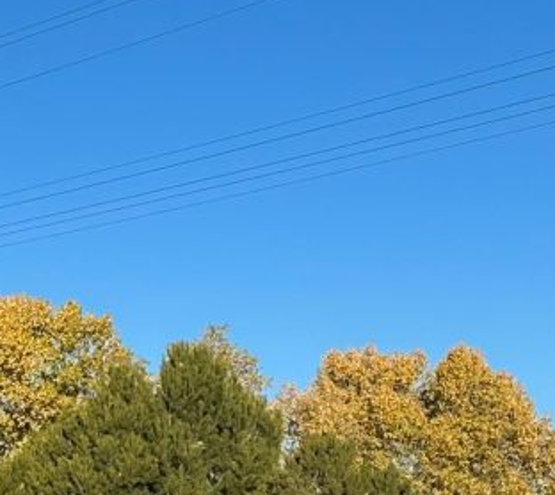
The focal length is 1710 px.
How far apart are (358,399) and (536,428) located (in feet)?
27.4

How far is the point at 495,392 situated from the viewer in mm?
75305

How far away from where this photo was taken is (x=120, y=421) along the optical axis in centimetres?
4729

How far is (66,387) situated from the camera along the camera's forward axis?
2622 inches

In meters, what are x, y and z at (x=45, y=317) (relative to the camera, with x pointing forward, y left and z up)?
(68.40, 9.31, -2.83)

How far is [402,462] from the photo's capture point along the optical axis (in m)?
75.9

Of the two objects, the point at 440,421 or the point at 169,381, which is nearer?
the point at 169,381

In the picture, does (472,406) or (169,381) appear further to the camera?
(472,406)

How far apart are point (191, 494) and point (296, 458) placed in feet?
14.8

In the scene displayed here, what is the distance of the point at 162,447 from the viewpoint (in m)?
46.9

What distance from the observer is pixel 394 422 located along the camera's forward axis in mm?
74783

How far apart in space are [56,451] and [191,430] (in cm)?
385

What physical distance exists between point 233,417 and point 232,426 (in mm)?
261

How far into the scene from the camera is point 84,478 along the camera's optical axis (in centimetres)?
4616

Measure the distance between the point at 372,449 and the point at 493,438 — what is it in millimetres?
5308

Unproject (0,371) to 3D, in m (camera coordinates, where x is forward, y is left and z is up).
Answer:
(61.87, 10.06, -4.50)

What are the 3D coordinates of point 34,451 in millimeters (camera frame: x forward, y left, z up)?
(48102, 6884, -5771)

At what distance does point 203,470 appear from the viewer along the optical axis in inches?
1875

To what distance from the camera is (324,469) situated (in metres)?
49.3

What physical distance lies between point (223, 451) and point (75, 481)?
14.8ft
